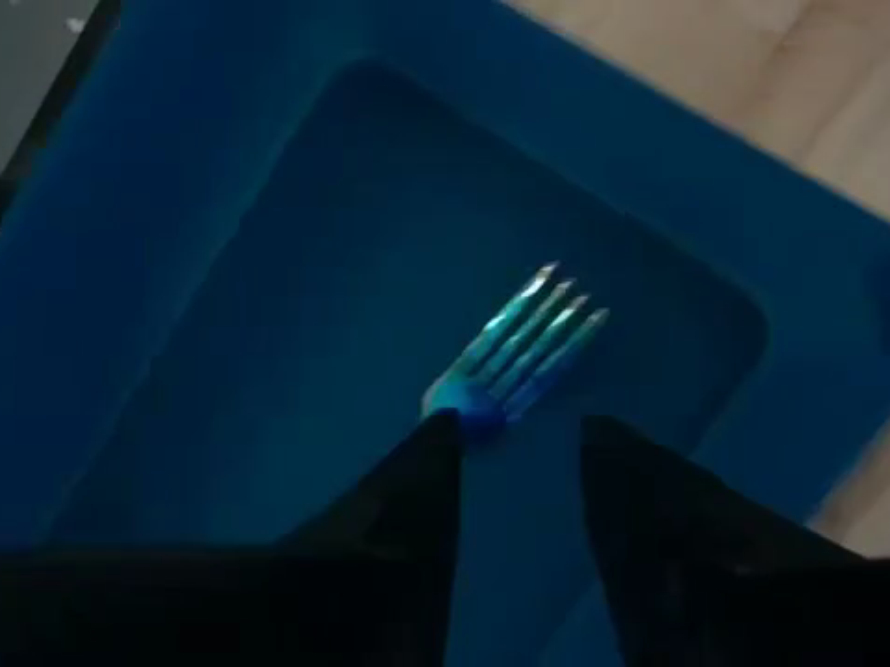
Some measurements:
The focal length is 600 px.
In camera coordinates, the iridescent fork has a depth of 18.3 centimetres.
